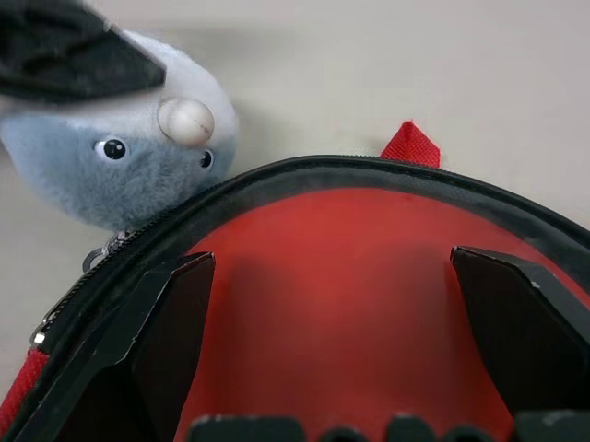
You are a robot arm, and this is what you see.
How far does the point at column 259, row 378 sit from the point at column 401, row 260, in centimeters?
Estimated: 5.3 centimeters.

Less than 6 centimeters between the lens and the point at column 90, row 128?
No

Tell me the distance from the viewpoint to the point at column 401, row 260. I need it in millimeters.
Its depth is about 111 millimeters.

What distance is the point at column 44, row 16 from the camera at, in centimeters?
Roughly 9.4 centimeters from the viewpoint.

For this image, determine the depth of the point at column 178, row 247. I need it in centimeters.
I'd estimate 11.6 centimeters.

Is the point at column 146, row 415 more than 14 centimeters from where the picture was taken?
No

